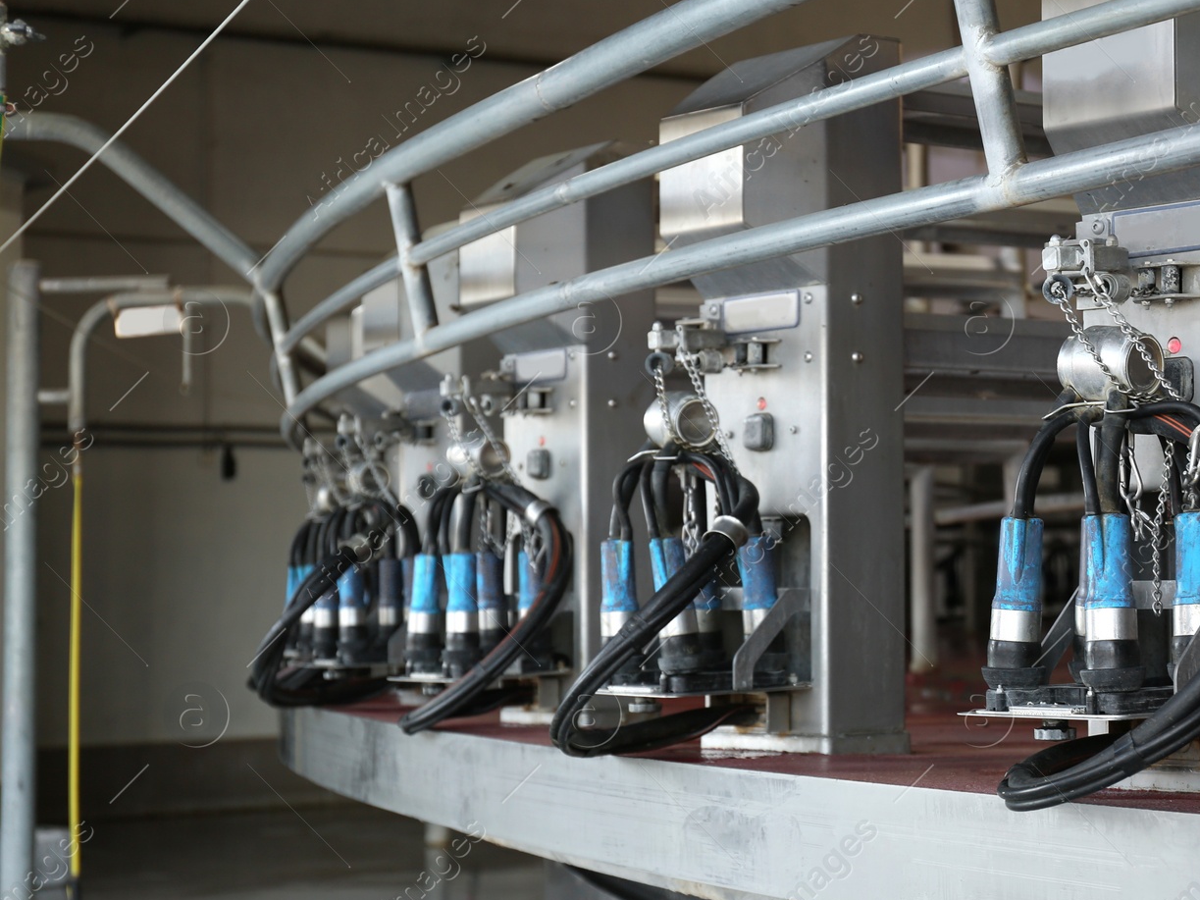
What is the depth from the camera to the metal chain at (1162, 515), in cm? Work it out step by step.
Edge pixels: (1164, 441), (1163, 609)
Physical size parallel to the image plane ~ 21.7 cm
Apparent size = sqrt((1164 - 1163)**2 + (609 - 441)**2) = 168 px
Focal length ~ 1480 px
Distance from the camera = focal length * physical size / apparent size = 1480 * 21.7 / 168 = 191.2 cm
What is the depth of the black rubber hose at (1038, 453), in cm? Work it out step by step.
Edge pixels: (1071, 391), (1014, 517)
Physical size parallel to the image plane ~ 17.1 cm
Apparent size = sqrt((1071 - 1014)**2 + (517 - 391)**2) = 138 px
Distance from the camera = focal length * physical size / apparent size = 1480 * 17.1 / 138 = 183.4 cm
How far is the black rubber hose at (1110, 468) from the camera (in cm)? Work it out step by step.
Edge pixels: (1111, 412), (1108, 513)
Physical size parallel to the image plane ~ 12.4 cm
Apparent size = sqrt((1111 - 1108)**2 + (513 - 412)**2) = 101 px
Distance from the camera = focal length * physical size / apparent size = 1480 * 12.4 / 101 = 181.7 cm
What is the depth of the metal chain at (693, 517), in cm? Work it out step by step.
Edge pixels: (690, 468), (689, 557)
Physical size parallel to the image plane ~ 15.9 cm
Apparent size = sqrt((690 - 689)**2 + (557 - 468)**2) = 89 px
Distance from the camera = focal length * physical size / apparent size = 1480 * 15.9 / 89 = 264.4 cm
